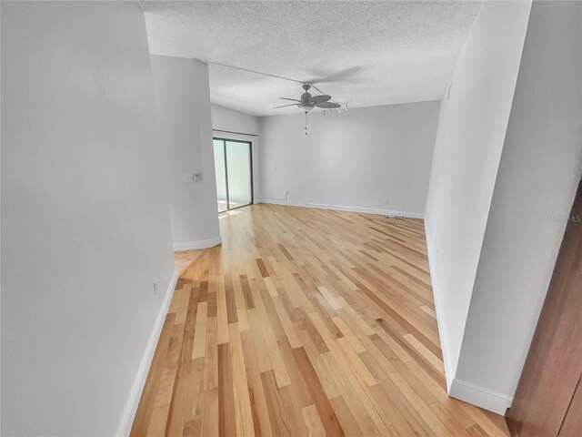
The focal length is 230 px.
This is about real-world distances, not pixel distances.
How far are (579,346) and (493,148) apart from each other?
910 mm

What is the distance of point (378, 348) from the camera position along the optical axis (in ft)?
5.74

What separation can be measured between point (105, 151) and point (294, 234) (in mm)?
3580

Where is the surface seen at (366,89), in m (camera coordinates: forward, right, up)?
(4.39, 1.41, 2.41)

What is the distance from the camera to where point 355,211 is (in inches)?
255

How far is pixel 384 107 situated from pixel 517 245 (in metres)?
5.50

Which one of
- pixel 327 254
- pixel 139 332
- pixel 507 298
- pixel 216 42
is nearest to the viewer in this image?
pixel 507 298

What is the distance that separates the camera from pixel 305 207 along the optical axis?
7172 millimetres

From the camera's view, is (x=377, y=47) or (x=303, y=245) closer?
(x=377, y=47)

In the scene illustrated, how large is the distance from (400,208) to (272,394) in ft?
18.2

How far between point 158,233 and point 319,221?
3899 mm

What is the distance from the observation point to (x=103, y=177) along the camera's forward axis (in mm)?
1161

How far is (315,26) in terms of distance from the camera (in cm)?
233

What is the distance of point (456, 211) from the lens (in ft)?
6.49

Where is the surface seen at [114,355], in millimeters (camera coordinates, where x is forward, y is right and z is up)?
(1142, -863, -668)

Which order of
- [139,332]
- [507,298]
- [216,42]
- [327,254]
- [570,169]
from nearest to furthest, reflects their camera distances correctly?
[570,169] → [507,298] → [139,332] → [216,42] → [327,254]

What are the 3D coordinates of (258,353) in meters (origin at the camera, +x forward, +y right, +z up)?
(1.70, -0.23, -0.98)

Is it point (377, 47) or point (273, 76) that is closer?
point (377, 47)

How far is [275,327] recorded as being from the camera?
198 cm

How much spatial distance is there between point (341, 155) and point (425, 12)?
432 cm

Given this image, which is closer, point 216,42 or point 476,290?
point 476,290

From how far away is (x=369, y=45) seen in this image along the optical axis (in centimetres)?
267

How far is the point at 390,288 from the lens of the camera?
2.59 metres
